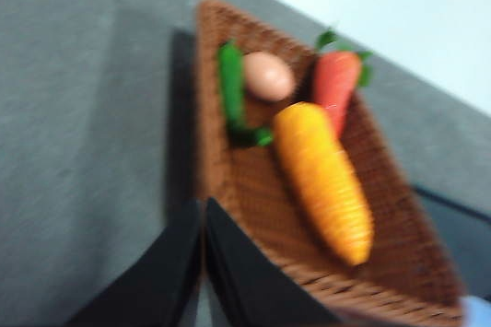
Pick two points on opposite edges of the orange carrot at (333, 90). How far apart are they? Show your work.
True span: about 3.9 cm
Opposite edges: (313, 84), (351, 96)
Span in pixels = sqrt((351 - 313)^2 + (96 - 84)^2) = 40 px
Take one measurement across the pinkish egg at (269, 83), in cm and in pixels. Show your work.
True span: about 4.8 cm
Opposite edges: (268, 54), (271, 101)
Span in pixels = sqrt((271 - 268)^2 + (101 - 54)^2) = 47 px
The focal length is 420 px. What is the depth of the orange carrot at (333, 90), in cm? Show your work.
Distance from the camera = focal length * true span / span in pixels = 420 * 3.9 / 40 = 41.0 cm
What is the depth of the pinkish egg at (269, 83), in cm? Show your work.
Distance from the camera = focal length * true span / span in pixels = 420 * 4.8 / 47 = 42.9 cm
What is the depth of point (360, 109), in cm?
42.0
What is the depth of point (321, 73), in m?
0.43
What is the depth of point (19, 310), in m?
0.19
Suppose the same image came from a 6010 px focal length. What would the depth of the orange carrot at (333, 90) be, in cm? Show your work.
Distance from the camera = focal length * true span / span in pixels = 6010 * 3.9 / 40 = 586.0 cm
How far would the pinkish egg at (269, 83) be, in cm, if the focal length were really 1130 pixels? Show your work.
Distance from the camera = focal length * true span / span in pixels = 1130 * 4.8 / 47 = 115.4 cm
